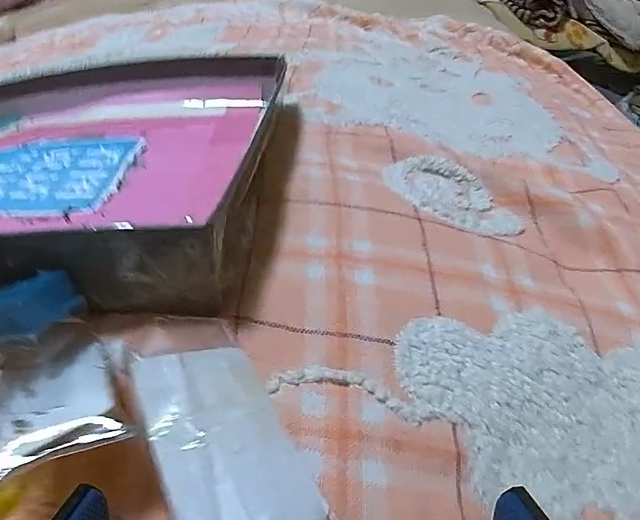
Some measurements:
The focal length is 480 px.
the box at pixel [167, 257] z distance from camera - 16 cm
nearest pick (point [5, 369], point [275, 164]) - Point [5, 369]
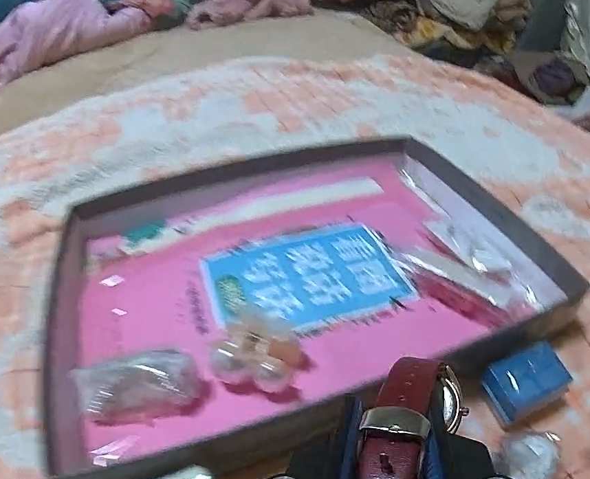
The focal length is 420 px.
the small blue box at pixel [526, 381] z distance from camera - 18 cm
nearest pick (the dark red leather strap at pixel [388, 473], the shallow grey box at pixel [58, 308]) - The dark red leather strap
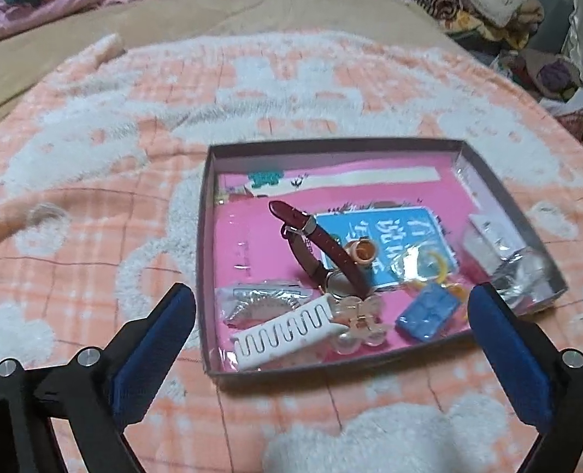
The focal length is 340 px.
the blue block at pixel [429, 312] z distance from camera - 22 cm
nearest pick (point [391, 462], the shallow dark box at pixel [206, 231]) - Point [391, 462]
